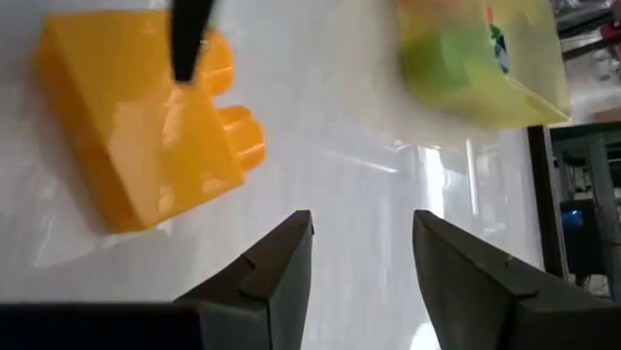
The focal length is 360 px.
Give the 3D distance separating the orange brick at (141, 132) and the surface at (430, 178). Around 22.4cm.
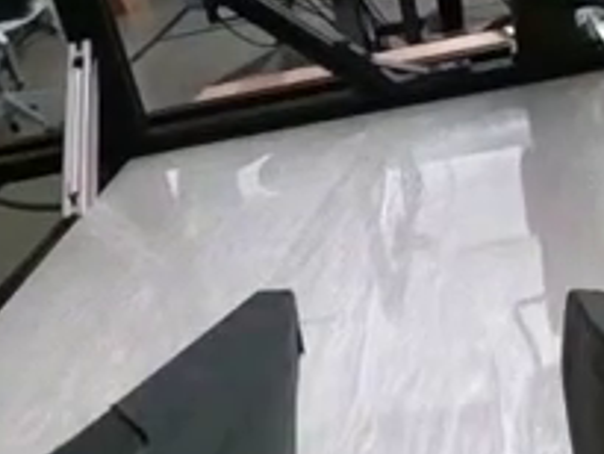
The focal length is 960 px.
Give the 3D distance separating the surface at (514, 125) and the surface at (331, 411). Around 33.1cm.
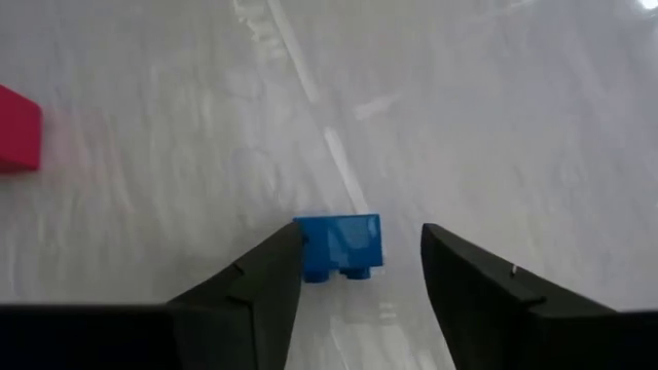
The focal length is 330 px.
Give the 3D distance separating the blue block at (339, 247) and the surface at (362, 23). Around 12.6cm.
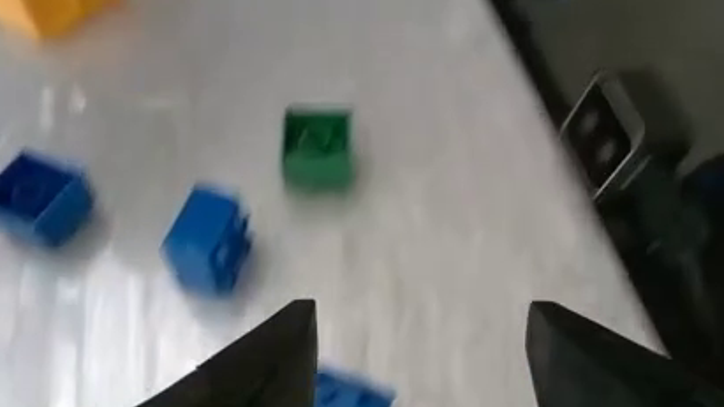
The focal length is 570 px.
Give the 3D distance separating the surface at (409, 140) and the surface at (217, 34). Around 13.6cm.
